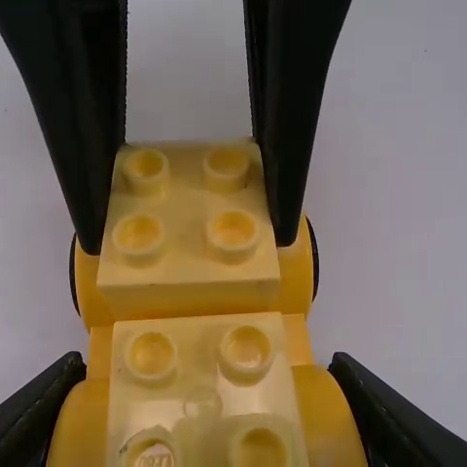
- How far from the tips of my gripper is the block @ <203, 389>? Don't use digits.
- three centimetres
